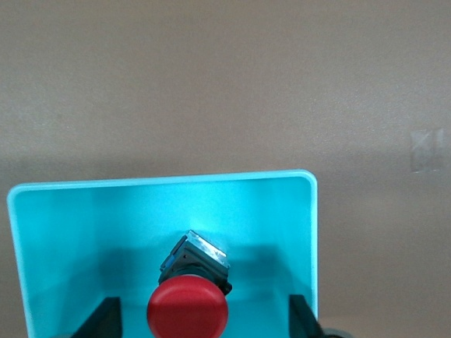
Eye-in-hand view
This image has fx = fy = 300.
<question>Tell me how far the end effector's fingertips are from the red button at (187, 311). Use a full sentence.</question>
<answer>The red button at (187, 311) sits 2.7 centimeters from the gripper's fingertips.</answer>
